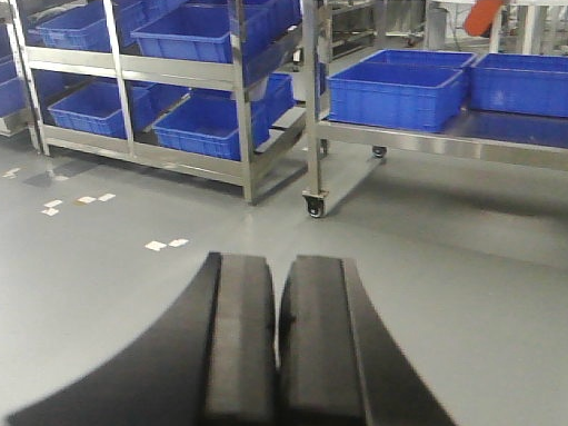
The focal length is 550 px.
Query: depth of the steel rack at (238,75)
Result: 199 centimeters
Query: depth of the wheeled shelf at (454,142)
Result: 175 centimeters
Query: depth of the spot at (30,70)
Result: 260 centimeters
